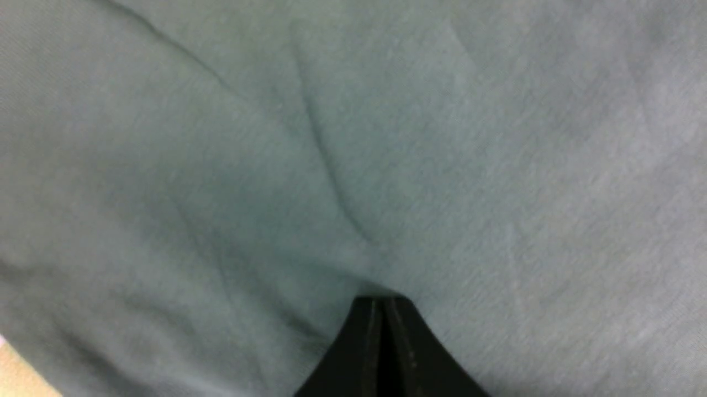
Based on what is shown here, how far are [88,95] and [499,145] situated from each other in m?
0.09

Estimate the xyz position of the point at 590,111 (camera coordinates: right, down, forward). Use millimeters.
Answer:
(48, -20, 106)

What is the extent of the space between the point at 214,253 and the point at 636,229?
0.10 meters

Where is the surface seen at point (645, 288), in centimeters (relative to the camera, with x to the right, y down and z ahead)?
(6.5, 1.9, 11.6)

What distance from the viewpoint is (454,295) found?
119mm

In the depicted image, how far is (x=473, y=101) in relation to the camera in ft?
0.34

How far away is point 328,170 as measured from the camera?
11.0cm

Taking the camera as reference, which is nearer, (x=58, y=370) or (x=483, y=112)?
(x=483, y=112)

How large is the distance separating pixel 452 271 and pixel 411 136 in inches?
1.31

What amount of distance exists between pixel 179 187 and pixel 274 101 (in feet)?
0.10

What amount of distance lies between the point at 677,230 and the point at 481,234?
4.3 centimetres

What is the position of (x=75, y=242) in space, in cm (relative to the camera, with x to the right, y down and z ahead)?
(-6.6, 0.8, 11.6)

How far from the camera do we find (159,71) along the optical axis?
10.3 centimetres

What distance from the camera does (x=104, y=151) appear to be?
0.356ft

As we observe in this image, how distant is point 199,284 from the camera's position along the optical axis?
0.12 meters

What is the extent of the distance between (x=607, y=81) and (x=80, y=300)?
128mm

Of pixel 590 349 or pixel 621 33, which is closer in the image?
pixel 621 33

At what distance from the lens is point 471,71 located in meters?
0.10

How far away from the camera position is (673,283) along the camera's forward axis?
11.5cm

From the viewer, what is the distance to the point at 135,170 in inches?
4.32
